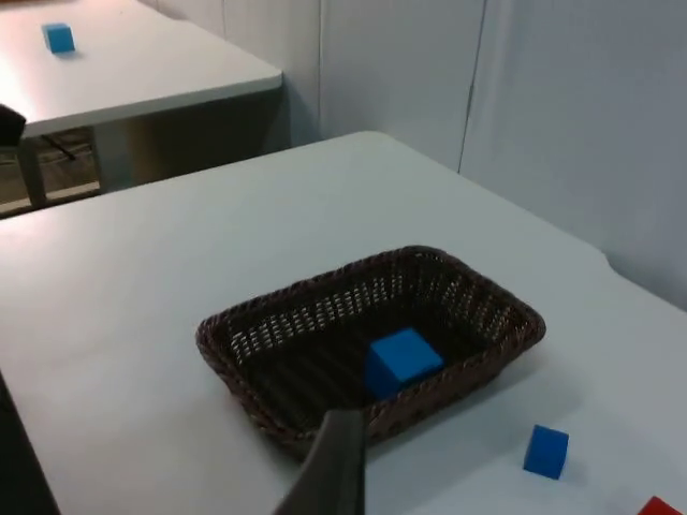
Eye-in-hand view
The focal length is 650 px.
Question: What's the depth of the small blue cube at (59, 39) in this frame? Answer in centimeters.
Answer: 140 cm.

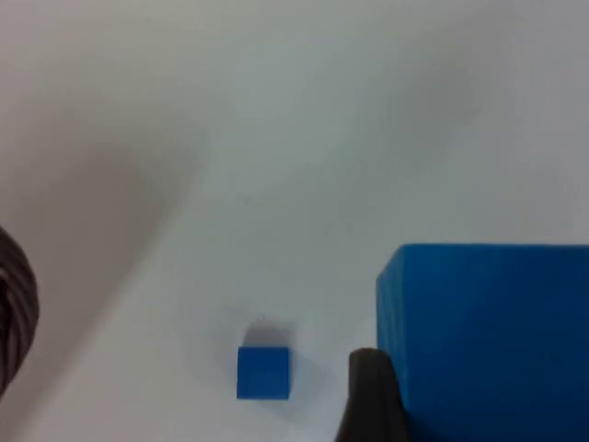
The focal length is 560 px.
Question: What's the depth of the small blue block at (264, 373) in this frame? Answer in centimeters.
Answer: 31 cm.

